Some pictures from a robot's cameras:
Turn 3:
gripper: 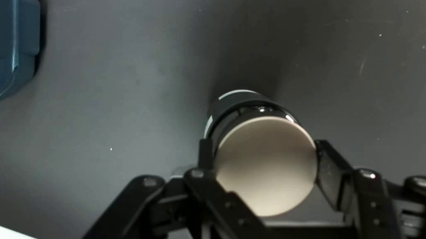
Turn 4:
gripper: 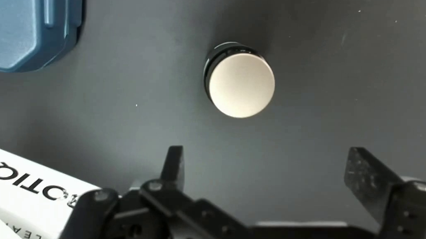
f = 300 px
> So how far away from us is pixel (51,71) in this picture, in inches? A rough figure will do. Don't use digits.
Fourteen inches.
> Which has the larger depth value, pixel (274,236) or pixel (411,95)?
Pixel (411,95).
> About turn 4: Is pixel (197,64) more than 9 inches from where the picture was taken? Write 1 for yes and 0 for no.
1
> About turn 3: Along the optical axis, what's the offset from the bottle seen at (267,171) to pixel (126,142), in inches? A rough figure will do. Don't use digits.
Six inches.
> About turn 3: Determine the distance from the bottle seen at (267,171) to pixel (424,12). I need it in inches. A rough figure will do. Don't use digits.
Ten inches.
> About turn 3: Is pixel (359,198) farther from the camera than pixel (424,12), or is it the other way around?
Pixel (424,12).
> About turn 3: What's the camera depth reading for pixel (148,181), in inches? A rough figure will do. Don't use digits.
Four inches.
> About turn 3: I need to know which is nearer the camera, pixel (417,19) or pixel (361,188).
Pixel (361,188).
